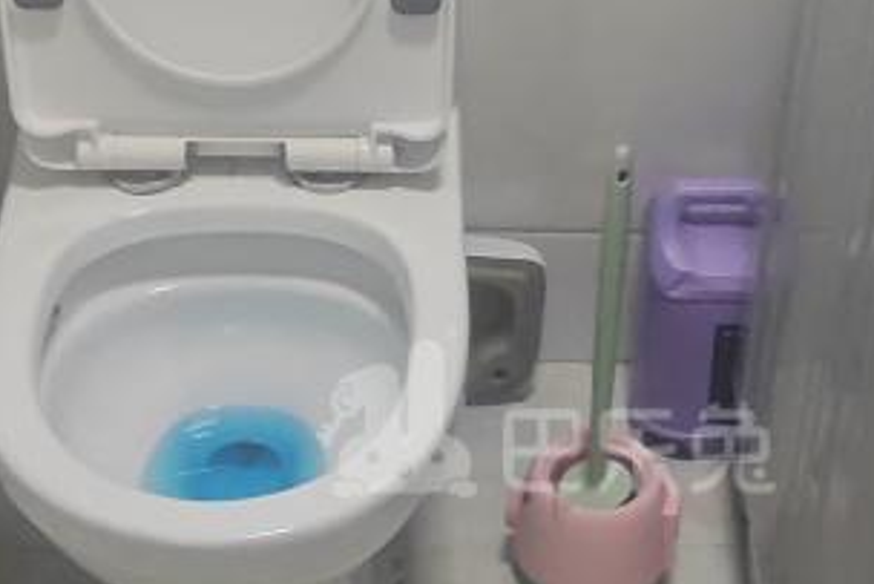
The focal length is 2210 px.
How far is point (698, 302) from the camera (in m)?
1.983
